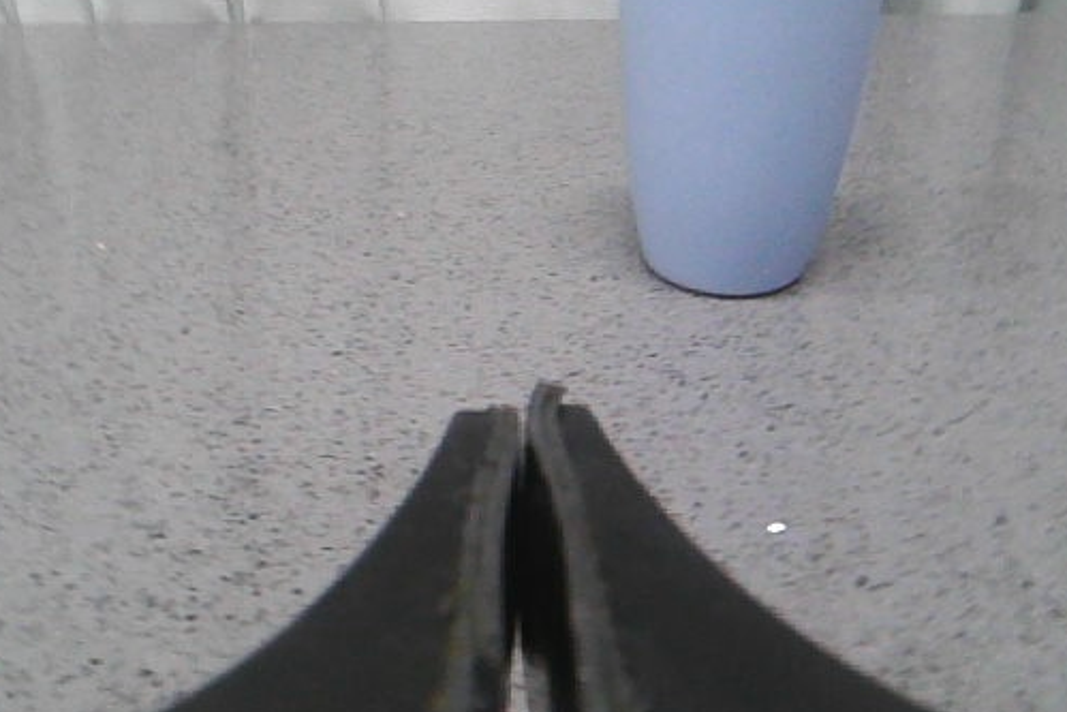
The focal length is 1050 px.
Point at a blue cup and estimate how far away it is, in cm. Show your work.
Position in the image: (747, 11)
Edge pixels: (625, 106), (856, 106)
Apparent size = 856 − 625 = 231 px
Actual size ≈ 6.6 cm
Distance = focal length × actual size ÷ apparent size = 1050 × 6.6 ÷ 231 = 30.0 cm
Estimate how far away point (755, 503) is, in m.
0.24
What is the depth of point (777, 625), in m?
0.07
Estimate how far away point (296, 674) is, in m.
0.07
